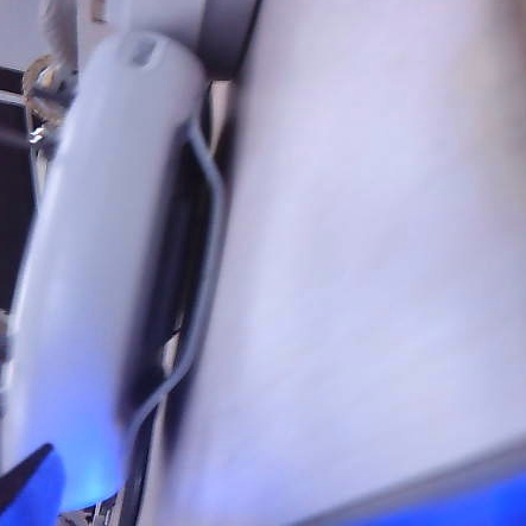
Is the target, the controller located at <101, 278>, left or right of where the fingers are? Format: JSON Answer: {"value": "left"}
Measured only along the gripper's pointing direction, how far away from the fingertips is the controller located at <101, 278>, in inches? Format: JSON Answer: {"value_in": 2.9}
